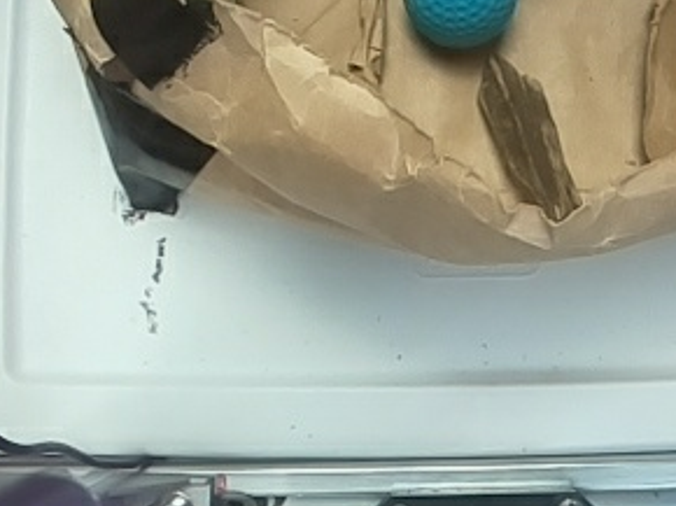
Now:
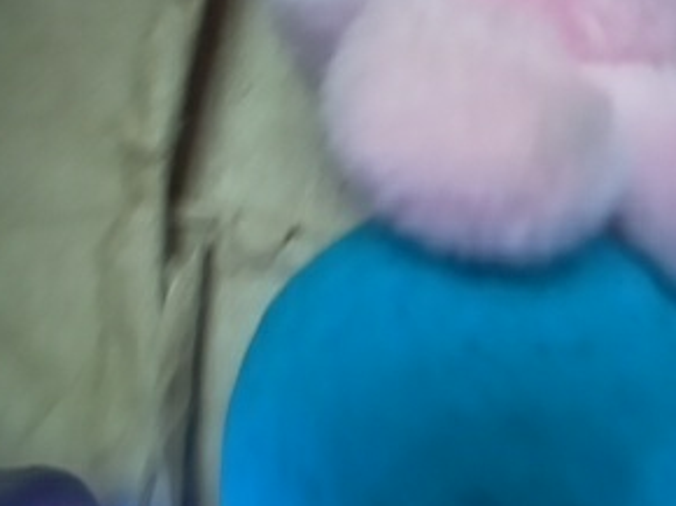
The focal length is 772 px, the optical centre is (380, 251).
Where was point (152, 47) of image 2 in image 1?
out of view
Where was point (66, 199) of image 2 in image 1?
out of view
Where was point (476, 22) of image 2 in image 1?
out of view
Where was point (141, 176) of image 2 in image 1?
out of view
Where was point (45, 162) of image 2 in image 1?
out of view
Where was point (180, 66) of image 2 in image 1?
out of view
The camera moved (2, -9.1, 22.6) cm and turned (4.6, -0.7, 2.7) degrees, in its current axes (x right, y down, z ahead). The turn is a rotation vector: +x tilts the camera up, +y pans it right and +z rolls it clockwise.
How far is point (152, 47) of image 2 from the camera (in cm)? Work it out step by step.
In image 1: out of view, so can't triangulate
Estimated depth ≈ 7.8 cm
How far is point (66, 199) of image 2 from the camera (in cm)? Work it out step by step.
In image 1: out of view, so can't triangulate
Estimated depth ≈ 7.8 cm
